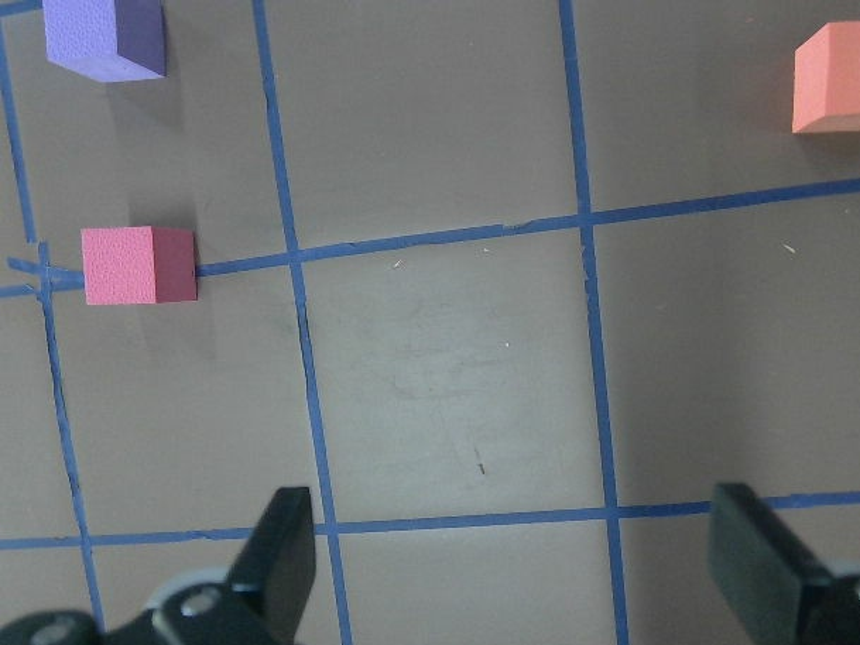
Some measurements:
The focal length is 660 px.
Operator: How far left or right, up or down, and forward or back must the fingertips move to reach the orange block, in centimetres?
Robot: 22.7 to the right, 15.3 up, 30.1 forward
